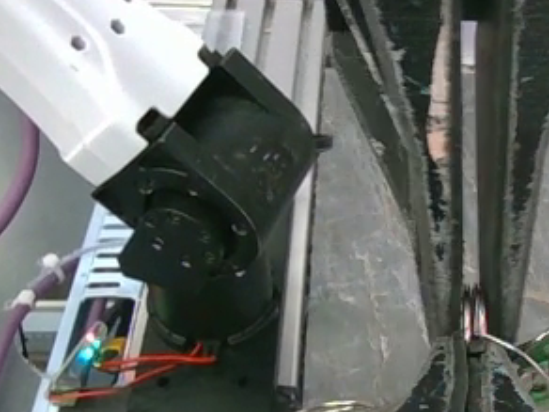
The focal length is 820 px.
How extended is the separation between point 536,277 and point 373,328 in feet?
0.340

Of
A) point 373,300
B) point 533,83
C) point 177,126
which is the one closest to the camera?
point 533,83

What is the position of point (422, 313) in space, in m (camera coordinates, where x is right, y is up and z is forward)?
(0.083, -0.061, 0.455)

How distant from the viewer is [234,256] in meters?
0.366

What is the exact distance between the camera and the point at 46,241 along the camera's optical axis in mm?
516

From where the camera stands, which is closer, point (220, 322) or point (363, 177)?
point (220, 322)

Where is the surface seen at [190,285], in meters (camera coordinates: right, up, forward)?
(-0.035, -0.035, 0.379)

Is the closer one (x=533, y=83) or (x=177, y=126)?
(x=533, y=83)

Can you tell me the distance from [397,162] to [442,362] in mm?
56

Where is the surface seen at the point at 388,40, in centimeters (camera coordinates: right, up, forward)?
(1.8, 2.6, 13.1)

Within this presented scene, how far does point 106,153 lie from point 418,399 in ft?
0.849

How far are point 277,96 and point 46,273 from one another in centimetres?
19.3

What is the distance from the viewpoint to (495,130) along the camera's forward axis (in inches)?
5.31

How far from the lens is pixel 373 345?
1.456 feet

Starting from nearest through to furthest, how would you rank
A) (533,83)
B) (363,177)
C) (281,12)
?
(533,83) → (363,177) → (281,12)

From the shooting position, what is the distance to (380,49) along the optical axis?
0.137m

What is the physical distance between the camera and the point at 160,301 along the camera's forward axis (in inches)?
16.72

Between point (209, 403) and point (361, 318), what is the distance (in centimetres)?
9.6

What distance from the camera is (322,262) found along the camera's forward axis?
488 mm

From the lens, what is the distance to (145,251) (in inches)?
14.71

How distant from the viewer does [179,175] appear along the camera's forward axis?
0.345 m

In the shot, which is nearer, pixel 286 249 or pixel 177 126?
pixel 177 126

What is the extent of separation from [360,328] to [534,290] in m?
0.106
